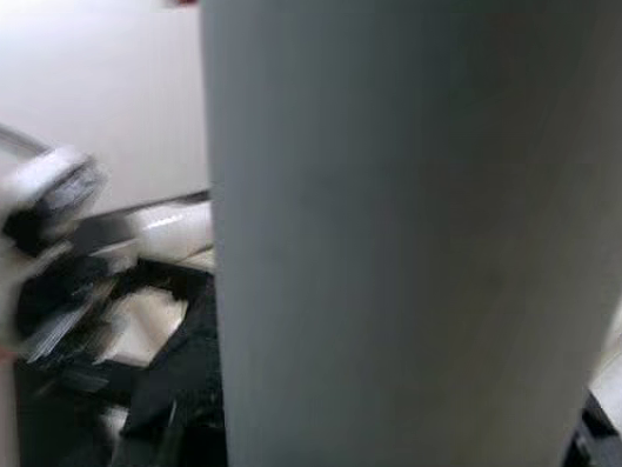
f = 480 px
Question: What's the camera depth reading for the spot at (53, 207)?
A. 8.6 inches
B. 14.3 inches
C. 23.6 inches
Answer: A. 8.6 inches

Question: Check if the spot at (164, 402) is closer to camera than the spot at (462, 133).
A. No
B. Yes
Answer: A. No

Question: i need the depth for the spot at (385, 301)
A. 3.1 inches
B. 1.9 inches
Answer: B. 1.9 inches

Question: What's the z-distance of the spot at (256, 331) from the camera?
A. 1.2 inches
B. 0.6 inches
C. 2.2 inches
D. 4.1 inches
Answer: C. 2.2 inches

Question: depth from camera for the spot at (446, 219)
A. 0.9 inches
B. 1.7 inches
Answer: B. 1.7 inches

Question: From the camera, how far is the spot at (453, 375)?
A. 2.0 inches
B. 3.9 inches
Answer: A. 2.0 inches

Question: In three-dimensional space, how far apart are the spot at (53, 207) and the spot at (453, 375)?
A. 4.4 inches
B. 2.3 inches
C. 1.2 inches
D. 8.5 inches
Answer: D. 8.5 inches

